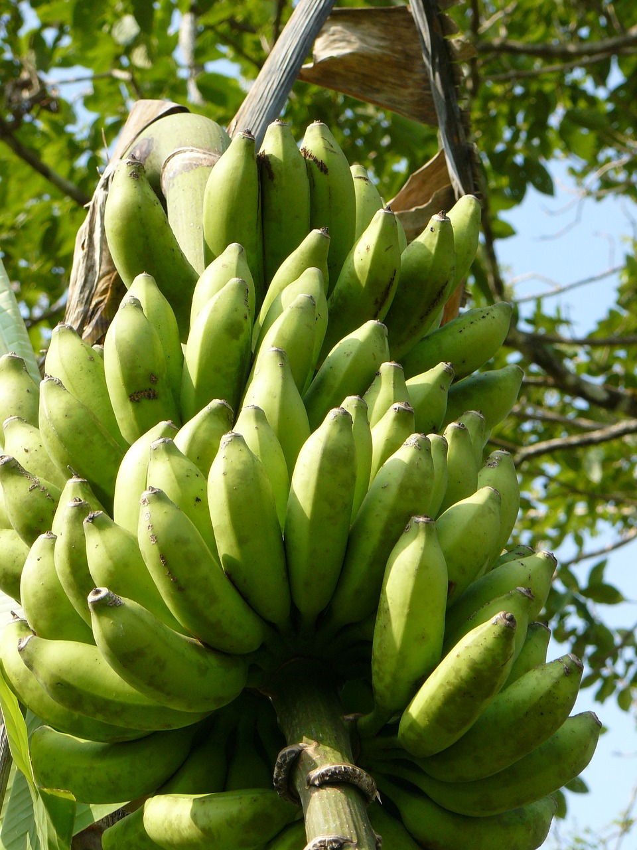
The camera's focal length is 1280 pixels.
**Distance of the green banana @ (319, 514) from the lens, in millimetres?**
approximately 707 millimetres

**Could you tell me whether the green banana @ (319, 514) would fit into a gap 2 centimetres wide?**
no

